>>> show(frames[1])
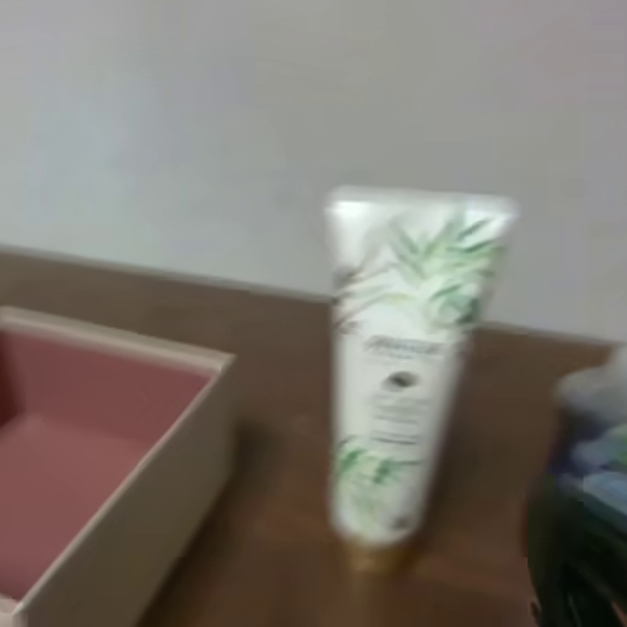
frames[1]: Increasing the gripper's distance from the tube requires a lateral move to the left.
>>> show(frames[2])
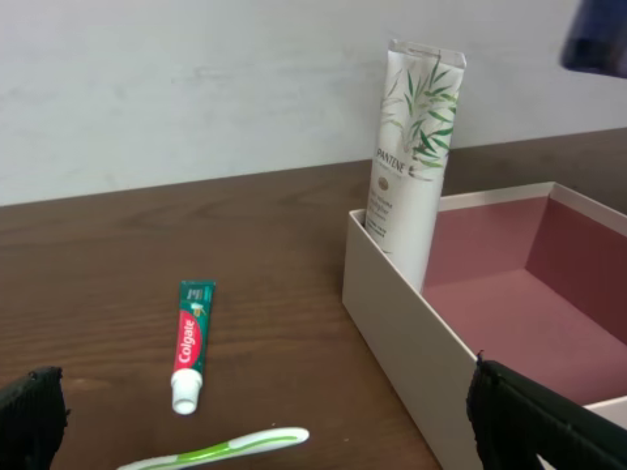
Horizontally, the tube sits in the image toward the right.
